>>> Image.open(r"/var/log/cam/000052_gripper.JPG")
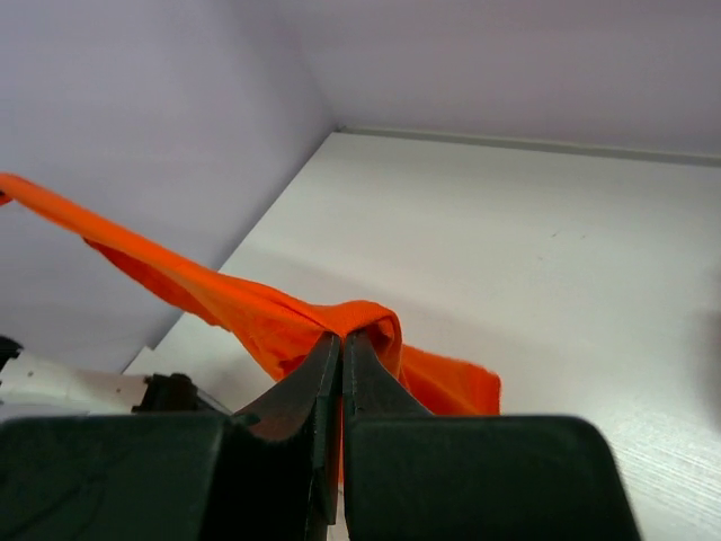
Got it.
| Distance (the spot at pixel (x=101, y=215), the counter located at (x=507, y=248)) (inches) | 29 |
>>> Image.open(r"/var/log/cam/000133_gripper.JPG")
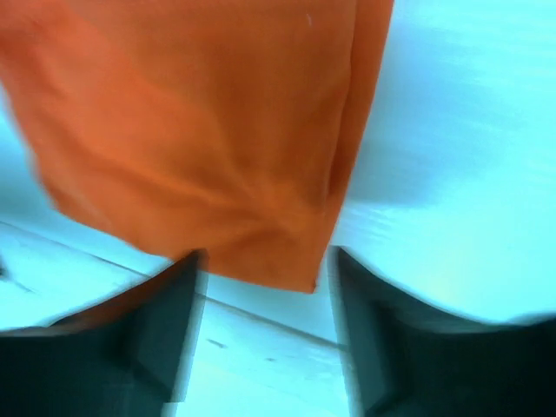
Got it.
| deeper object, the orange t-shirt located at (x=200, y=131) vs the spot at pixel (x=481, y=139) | orange t-shirt located at (x=200, y=131) |
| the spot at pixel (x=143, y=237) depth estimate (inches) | 9 |
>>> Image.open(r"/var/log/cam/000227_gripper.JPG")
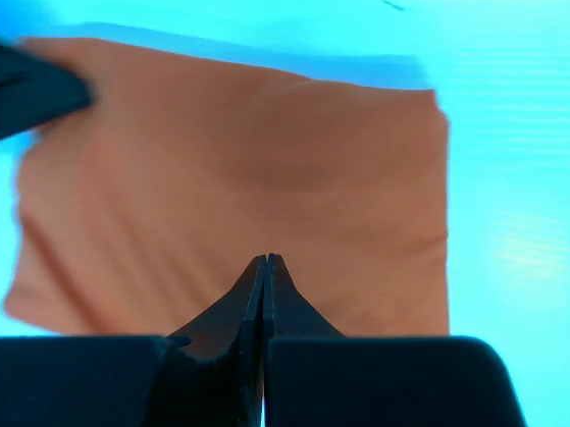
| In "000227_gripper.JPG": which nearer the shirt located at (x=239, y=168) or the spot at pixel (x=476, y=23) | spot at pixel (x=476, y=23) |
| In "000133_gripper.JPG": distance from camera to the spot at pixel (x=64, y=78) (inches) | 7 |
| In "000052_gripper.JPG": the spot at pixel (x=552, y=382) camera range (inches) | 23 |
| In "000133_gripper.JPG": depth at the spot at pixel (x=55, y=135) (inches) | 8 |
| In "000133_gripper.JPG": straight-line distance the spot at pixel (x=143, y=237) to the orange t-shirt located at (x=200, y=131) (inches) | 4 |
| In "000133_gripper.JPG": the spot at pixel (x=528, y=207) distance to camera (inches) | 6 |
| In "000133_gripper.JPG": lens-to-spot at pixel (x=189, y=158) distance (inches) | 7 |
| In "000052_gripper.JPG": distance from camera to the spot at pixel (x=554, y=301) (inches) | 26 |
